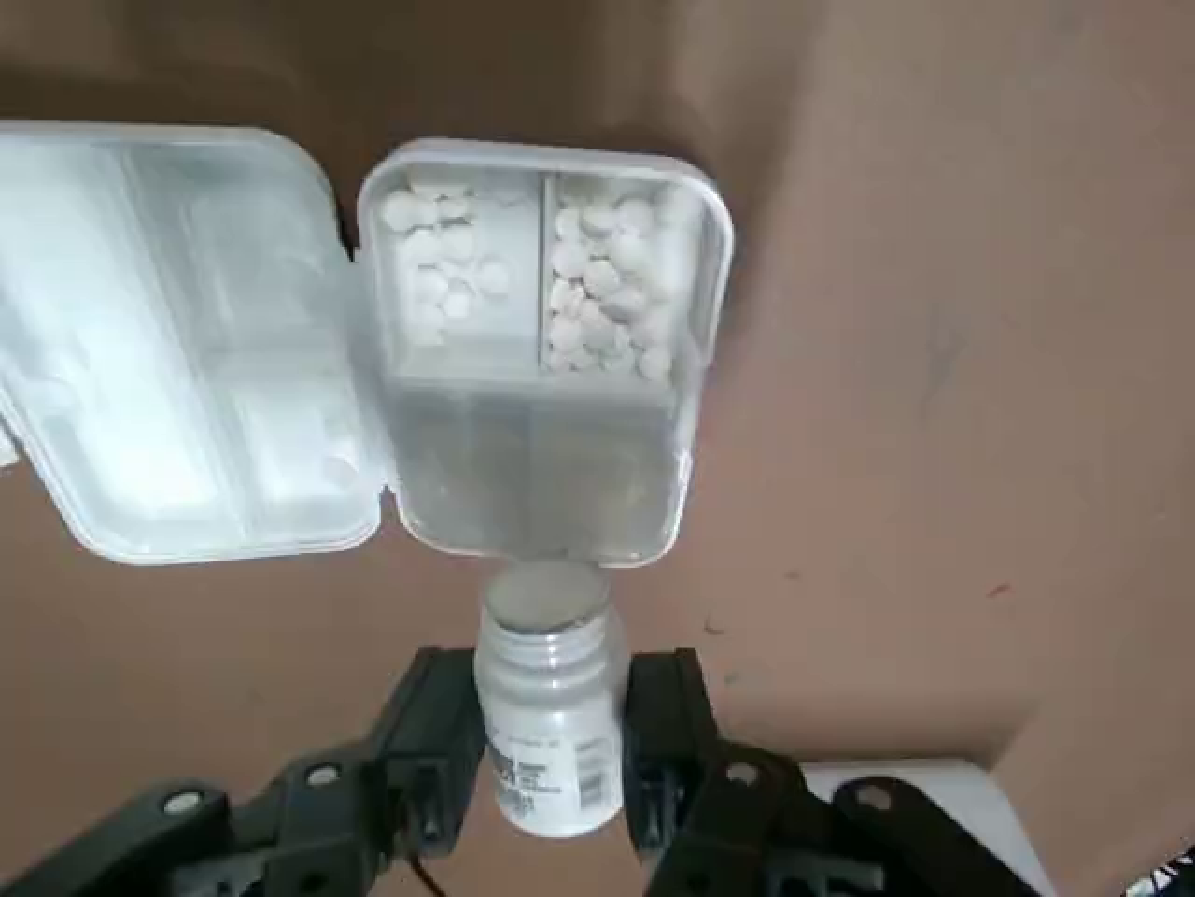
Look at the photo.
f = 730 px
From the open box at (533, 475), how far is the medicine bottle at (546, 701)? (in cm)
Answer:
approx. 7.4 cm
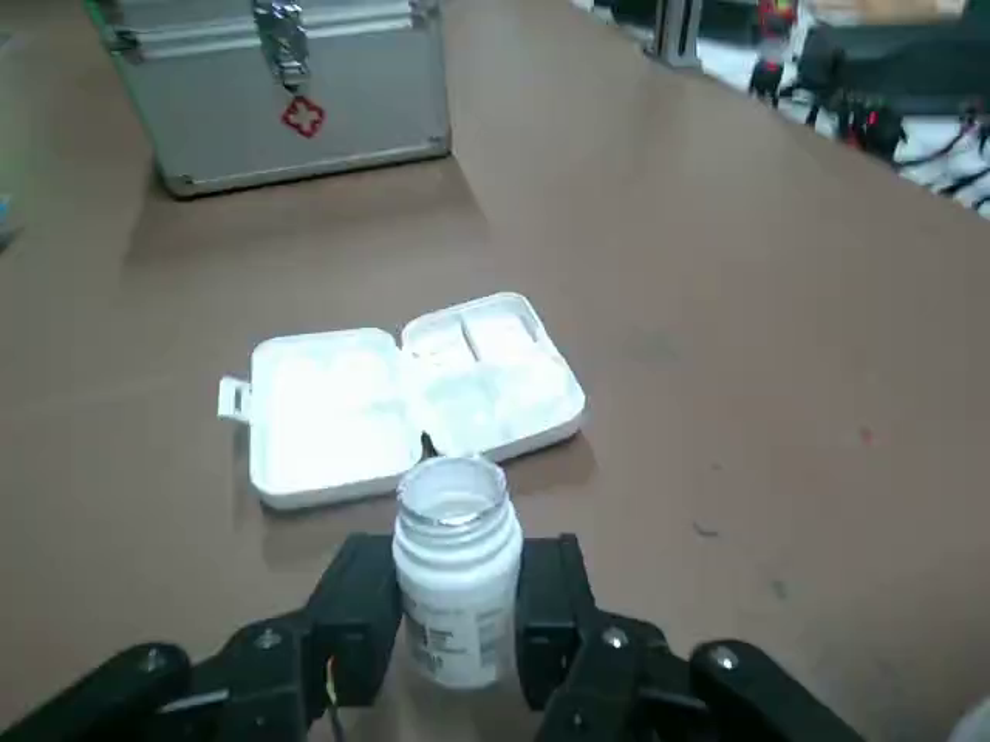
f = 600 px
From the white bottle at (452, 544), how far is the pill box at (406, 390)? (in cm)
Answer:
approx. 18.6 cm
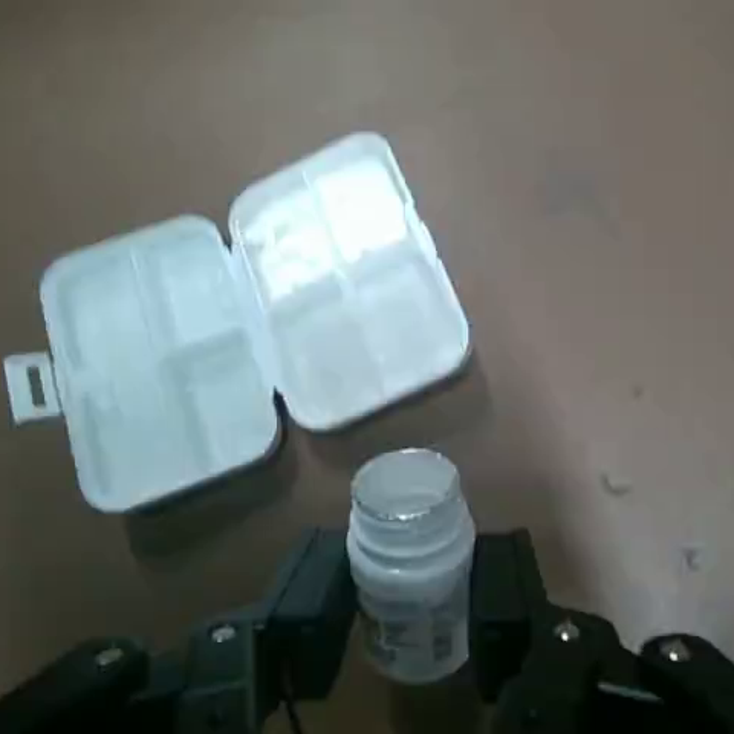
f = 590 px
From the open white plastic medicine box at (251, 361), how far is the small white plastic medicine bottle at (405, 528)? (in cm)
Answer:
approx. 13.4 cm
